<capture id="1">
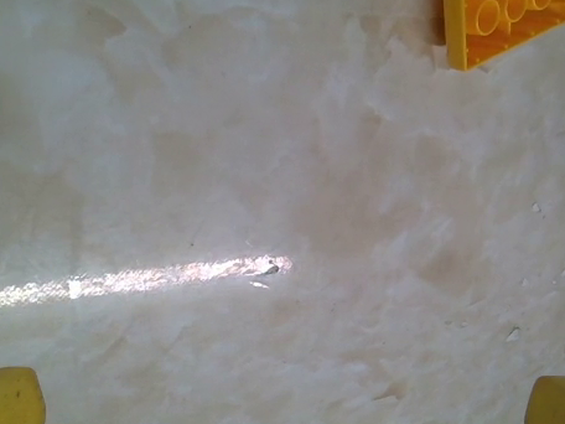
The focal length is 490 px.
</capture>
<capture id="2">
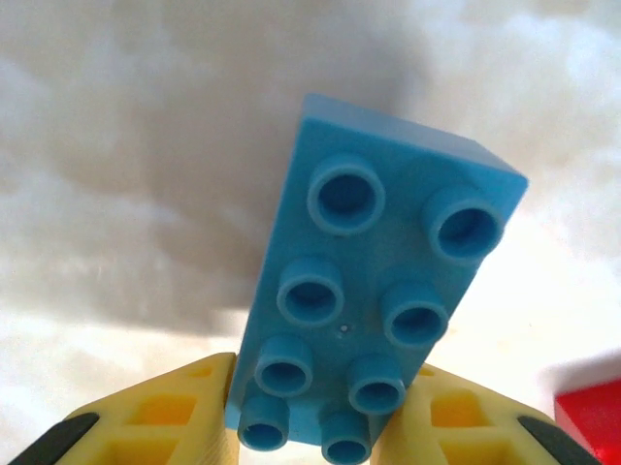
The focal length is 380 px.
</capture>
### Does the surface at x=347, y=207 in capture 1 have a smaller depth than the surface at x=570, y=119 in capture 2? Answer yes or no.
no

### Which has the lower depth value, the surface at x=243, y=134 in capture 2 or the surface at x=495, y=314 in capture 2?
the surface at x=243, y=134 in capture 2

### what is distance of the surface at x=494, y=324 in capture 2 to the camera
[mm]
approximately 106 mm

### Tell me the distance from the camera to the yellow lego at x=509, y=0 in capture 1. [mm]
approximately 189 mm

